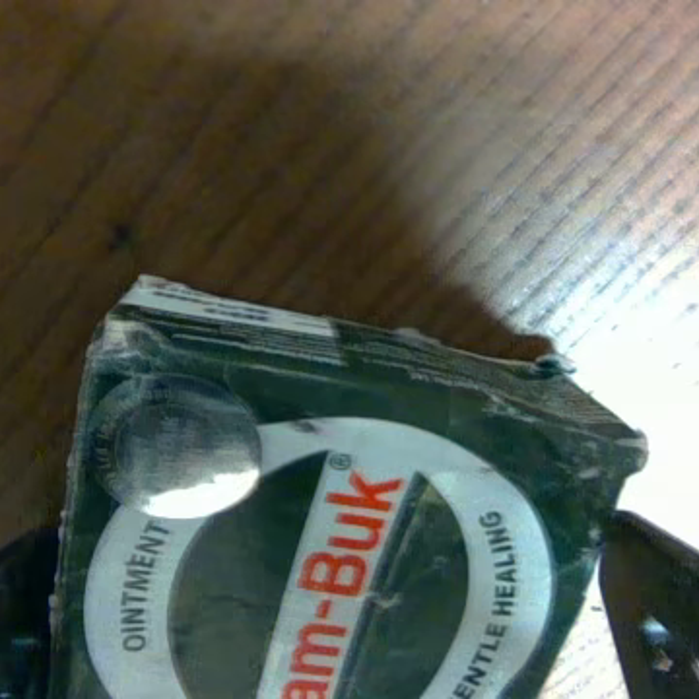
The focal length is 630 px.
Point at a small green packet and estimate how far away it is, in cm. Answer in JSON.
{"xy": [385, 581], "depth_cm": 7.4}
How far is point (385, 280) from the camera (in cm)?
8.6
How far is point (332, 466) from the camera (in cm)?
6.8
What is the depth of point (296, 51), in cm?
7.6
